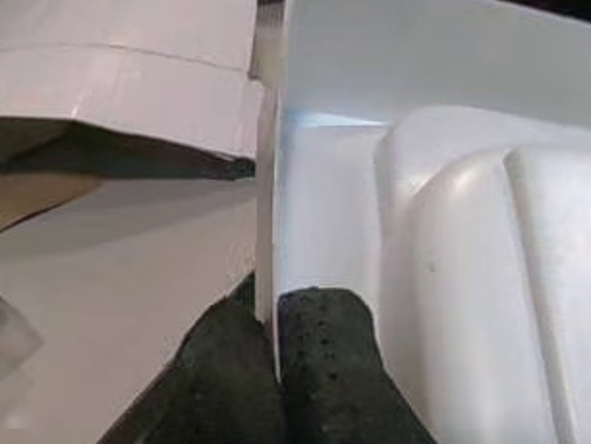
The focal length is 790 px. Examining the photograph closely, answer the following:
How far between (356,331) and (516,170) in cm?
4.7

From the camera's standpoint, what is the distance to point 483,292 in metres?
0.107

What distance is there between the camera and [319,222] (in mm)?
126

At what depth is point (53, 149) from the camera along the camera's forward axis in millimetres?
372

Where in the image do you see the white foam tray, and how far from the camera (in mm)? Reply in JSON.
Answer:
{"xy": [582, 371], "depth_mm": 102}

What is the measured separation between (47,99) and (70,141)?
54 millimetres

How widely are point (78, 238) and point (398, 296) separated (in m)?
0.234

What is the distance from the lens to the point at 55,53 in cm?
34.5

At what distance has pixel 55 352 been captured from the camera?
26.6cm

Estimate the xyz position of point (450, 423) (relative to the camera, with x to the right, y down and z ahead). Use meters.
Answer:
(0.018, 0.024, 0.095)

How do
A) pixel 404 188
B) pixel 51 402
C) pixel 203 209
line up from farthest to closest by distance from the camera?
pixel 203 209 > pixel 51 402 > pixel 404 188

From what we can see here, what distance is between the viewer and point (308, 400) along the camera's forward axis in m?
0.072

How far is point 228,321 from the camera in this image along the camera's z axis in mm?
84

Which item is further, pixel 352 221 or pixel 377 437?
pixel 352 221

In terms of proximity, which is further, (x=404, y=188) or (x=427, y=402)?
(x=404, y=188)

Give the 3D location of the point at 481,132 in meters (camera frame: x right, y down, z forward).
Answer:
(0.033, -0.016, 0.148)

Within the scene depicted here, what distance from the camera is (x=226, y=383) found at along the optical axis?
2.76 inches

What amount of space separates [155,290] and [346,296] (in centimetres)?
20.5
